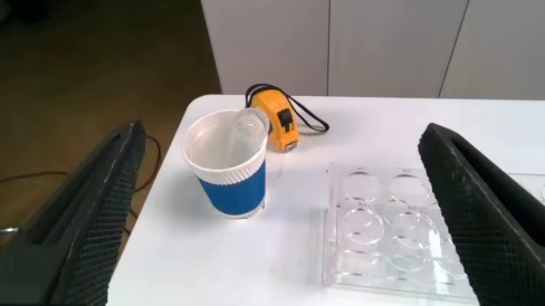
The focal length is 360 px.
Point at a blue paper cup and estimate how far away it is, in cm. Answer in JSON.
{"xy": [227, 164], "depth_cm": 31.5}
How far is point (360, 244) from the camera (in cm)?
27.6
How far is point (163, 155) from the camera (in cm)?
152.6
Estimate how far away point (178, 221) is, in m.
0.379
